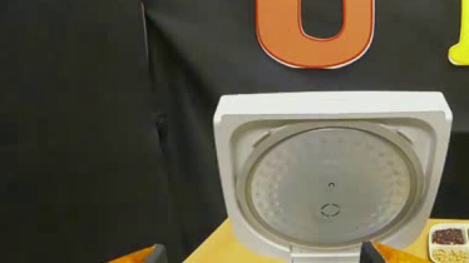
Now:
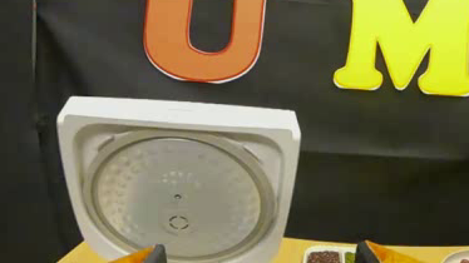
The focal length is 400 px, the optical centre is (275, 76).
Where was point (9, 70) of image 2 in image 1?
[123, 72]
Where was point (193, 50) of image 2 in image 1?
[307, 38]
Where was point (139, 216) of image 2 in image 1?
[291, 207]
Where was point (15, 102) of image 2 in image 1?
[135, 103]
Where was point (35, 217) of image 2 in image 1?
[158, 216]
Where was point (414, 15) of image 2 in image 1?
out of view
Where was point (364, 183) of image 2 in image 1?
out of view
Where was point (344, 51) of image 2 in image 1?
[456, 28]
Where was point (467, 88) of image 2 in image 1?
out of view
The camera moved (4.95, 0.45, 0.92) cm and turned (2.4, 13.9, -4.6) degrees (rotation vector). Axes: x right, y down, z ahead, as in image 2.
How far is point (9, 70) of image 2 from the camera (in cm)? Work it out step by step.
Match in image 1: (123, 72)
Lens distortion: too large to triangulate
Estimated depth ~ 77.4 cm
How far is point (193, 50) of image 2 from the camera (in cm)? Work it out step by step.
Match in image 1: (307, 38)
Lens distortion: too large to triangulate
Estimated depth ~ 87.9 cm
